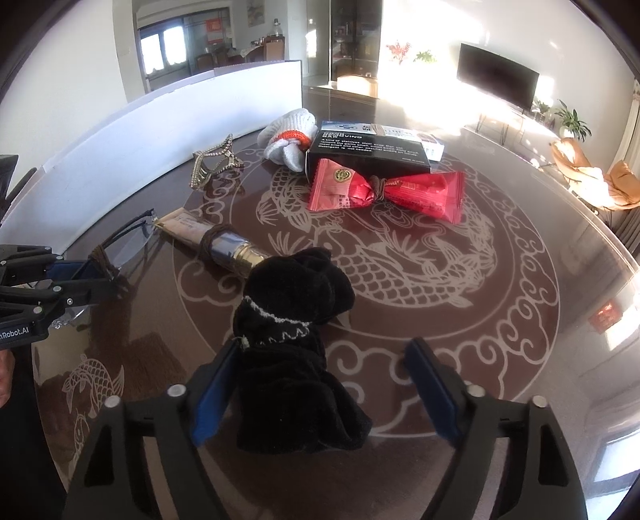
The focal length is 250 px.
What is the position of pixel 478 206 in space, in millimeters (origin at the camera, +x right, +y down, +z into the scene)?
(152, -67, 202)

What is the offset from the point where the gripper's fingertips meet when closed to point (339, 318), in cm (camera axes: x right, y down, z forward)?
(0.7, -1.2, 0.5)

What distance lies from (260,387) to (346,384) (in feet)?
0.15

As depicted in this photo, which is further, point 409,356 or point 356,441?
point 409,356

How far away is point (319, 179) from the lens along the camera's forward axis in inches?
7.31

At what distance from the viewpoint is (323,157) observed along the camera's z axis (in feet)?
0.61

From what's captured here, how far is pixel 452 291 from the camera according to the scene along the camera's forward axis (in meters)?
0.14

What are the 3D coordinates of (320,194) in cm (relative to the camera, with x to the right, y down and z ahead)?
(-0.4, -6.2, 18.6)

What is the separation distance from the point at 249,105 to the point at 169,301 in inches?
10.97

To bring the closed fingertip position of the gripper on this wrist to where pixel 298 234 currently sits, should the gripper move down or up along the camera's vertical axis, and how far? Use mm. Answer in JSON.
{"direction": "up", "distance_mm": 65}

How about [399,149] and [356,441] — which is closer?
[356,441]

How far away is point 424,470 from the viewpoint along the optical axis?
0.08 meters

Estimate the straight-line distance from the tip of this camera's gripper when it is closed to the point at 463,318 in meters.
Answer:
0.09

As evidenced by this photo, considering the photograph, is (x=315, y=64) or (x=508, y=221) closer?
(x=508, y=221)

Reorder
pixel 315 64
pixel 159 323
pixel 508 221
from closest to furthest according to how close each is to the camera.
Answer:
pixel 159 323, pixel 508 221, pixel 315 64

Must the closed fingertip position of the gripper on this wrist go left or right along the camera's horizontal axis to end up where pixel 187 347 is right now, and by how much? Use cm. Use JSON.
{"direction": "left", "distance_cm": 8.1}

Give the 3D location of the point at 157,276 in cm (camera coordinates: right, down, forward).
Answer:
(-12.5, 0.1, 15.4)

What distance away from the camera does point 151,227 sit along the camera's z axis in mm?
179

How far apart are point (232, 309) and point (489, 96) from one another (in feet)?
9.44

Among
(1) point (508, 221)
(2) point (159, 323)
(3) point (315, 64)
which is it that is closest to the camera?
(2) point (159, 323)

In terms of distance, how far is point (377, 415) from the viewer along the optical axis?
103 millimetres

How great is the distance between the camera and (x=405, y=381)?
0.369 ft

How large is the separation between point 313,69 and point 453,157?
4577 mm

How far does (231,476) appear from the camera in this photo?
0.08m

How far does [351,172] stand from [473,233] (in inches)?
4.43

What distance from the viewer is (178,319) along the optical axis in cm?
13.3

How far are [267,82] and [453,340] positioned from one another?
36.5cm
